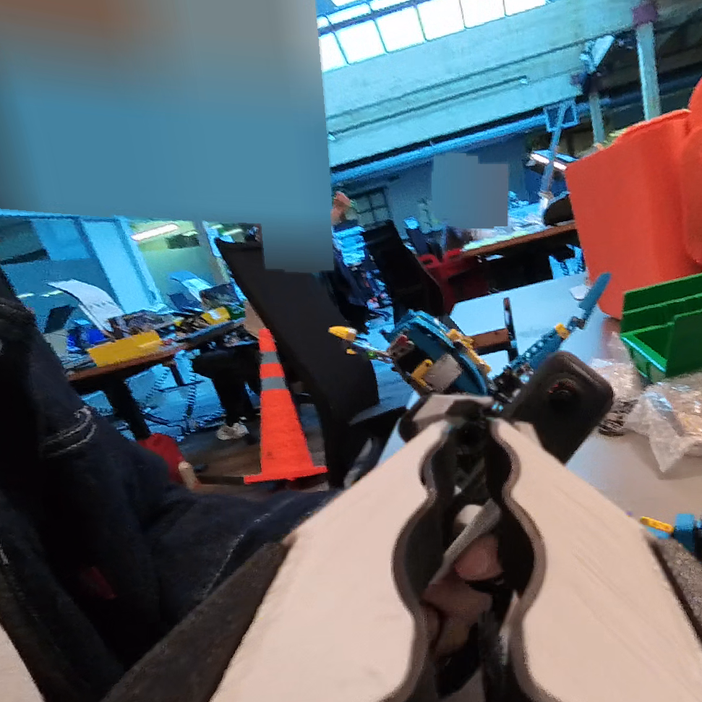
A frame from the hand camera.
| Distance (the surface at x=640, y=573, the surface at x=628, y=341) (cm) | 67 |
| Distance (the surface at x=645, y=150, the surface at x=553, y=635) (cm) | 78 |
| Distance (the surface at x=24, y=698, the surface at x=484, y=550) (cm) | 23 |
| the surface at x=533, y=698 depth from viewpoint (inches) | 2 |
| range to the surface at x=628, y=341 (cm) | 68 |
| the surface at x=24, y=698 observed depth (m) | 0.28 |
